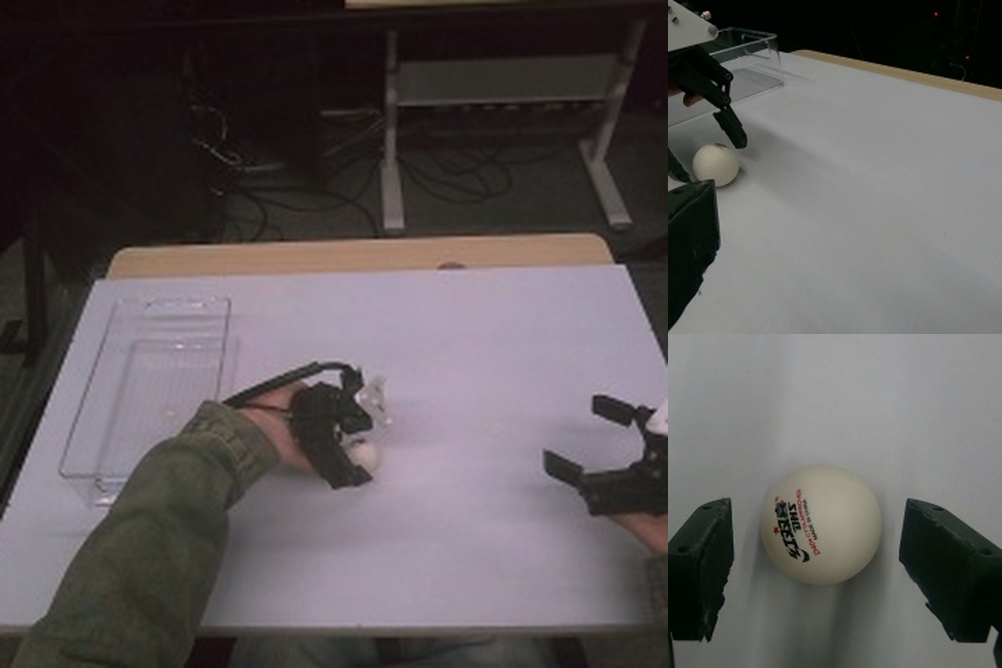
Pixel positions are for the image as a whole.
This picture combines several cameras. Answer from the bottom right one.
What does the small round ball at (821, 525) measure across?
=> About 3.6 centimeters
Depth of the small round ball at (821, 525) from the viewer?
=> About 8.0 centimeters
